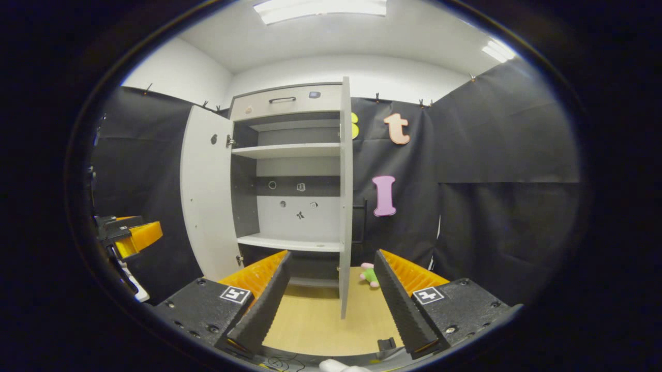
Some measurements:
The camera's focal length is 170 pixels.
- Which is the more faraway one, the spot at <393, 220> or the spot at <465, 136>?
- The spot at <393, 220>.
- How far does the camera sit from the spot at <409, 227> in centimeters? No need to be exact.
- Approximately 116 cm.
- Can you tell me which is farther away, the spot at <298, 108> or the spot at <365, 79>?
- The spot at <365, 79>.
- Find the real distance, not the image one, between the spot at <346, 180> and the spot at <465, 136>. Measure in centimeters. No need to be exact.
- Approximately 101 cm.
- The spot at <346, 180> and the spot at <425, 143>: which is further from the camera?
- The spot at <425, 143>.
- Now find how far the spot at <393, 220> is from the spot at <409, 227>. Measure in centimeters. No need to be exact.
- Approximately 16 cm.
